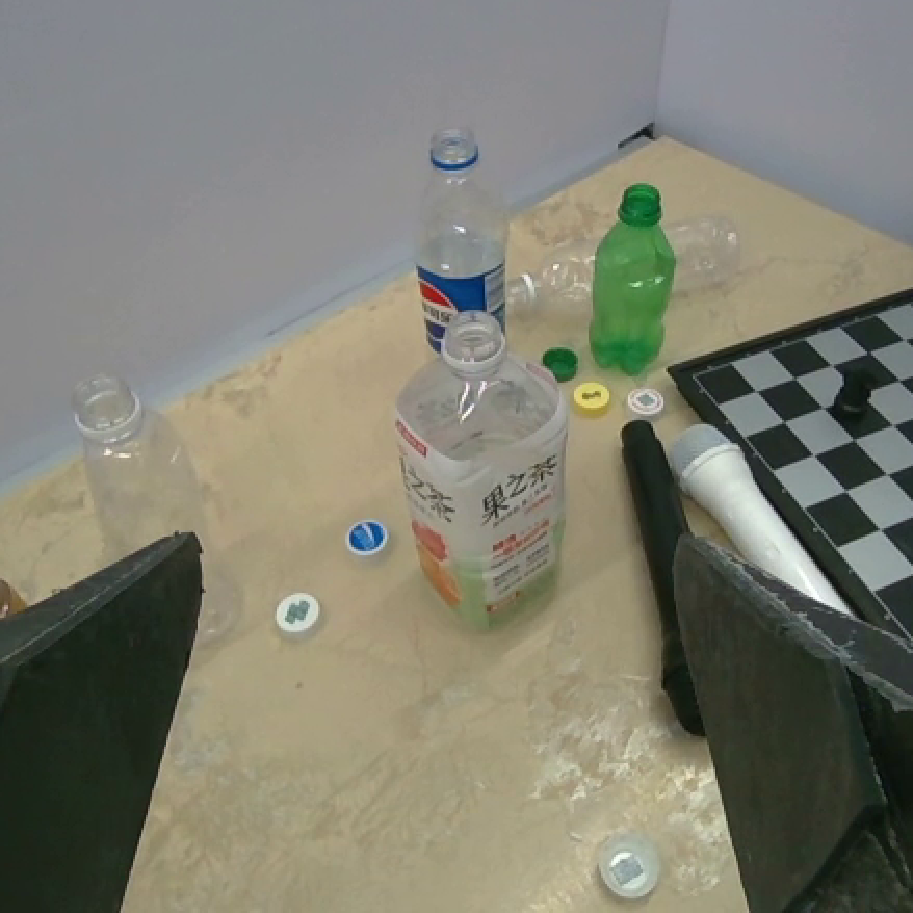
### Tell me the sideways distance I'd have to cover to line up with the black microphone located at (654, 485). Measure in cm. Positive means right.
+13.0

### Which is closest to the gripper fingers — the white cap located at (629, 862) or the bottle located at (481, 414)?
bottle

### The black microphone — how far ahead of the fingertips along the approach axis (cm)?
25.7

